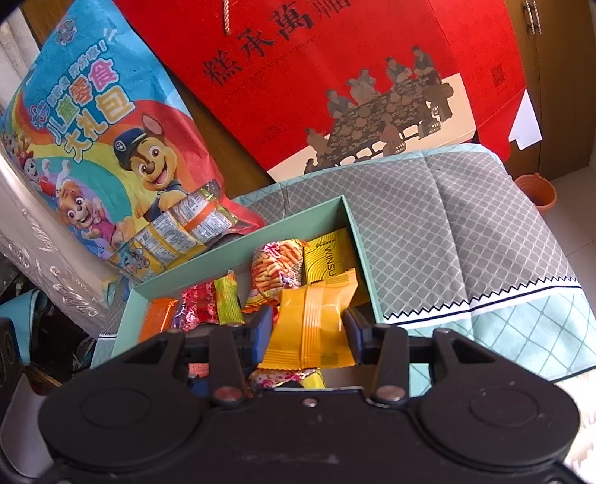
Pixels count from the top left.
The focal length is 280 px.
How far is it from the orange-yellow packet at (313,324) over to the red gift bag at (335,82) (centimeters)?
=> My estimate is 33.8 centimeters.
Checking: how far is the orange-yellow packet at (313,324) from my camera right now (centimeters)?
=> Estimated at 13.4 centimeters.
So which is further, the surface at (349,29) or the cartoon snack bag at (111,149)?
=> That's the cartoon snack bag at (111,149).
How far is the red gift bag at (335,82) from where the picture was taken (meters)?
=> Roughly 0.338 meters.
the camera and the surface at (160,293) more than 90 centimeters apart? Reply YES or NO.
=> NO
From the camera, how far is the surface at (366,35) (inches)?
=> Its depth is about 11.2 inches.
